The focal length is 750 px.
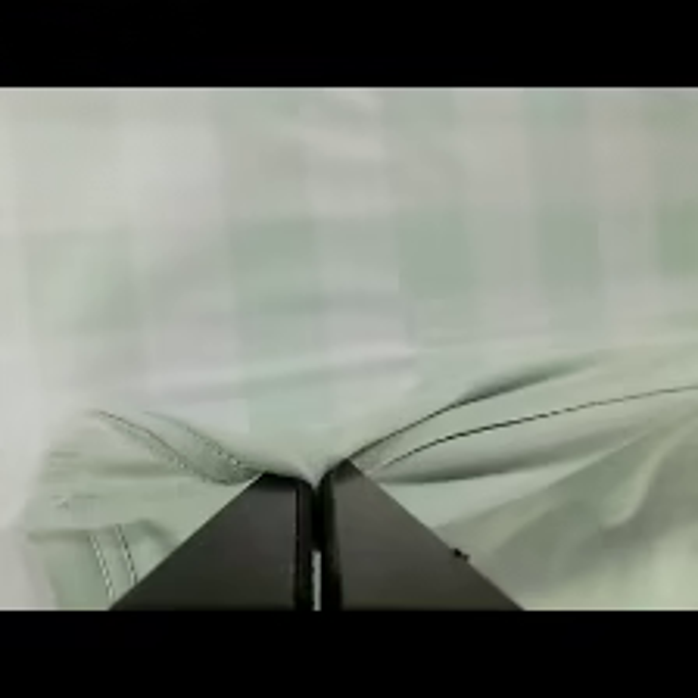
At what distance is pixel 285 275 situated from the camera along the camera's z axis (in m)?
0.309

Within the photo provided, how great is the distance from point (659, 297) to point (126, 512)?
28.3 centimetres

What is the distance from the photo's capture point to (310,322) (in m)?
0.313

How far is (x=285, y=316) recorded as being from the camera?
30.9cm

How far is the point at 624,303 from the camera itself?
0.377m

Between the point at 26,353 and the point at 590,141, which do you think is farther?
the point at 590,141

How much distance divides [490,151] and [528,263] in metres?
0.055

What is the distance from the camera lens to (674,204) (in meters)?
0.391

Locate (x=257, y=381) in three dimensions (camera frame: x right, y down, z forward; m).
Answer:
(-0.027, 0.008, 0.303)

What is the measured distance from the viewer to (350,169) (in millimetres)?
322

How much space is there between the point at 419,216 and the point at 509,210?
4.9cm

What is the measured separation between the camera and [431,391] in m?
0.334

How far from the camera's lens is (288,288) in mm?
310

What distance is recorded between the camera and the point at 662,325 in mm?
386

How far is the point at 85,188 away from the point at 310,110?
0.099 meters

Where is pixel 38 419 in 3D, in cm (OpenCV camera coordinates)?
(-10.4, 2.1, 27.1)

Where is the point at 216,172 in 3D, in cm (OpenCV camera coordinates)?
(-4.3, -7.5, 30.0)

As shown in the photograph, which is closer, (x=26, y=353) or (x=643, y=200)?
(x=26, y=353)

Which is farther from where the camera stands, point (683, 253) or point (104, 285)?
point (683, 253)

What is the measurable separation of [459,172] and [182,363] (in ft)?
0.507

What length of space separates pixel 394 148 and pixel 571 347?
129mm
